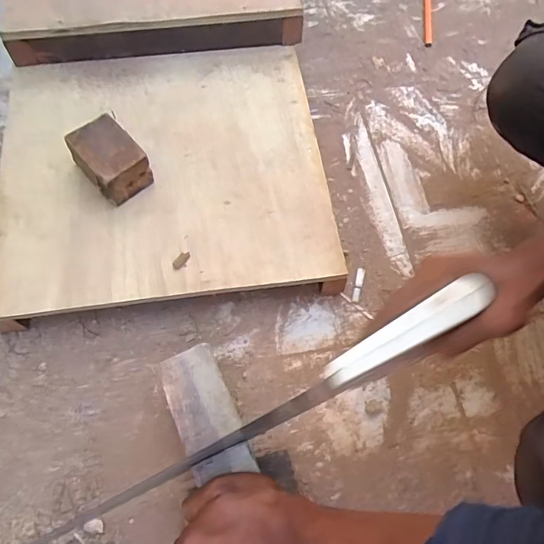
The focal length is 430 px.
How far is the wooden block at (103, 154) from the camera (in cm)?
52.4
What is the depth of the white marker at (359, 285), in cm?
55.0
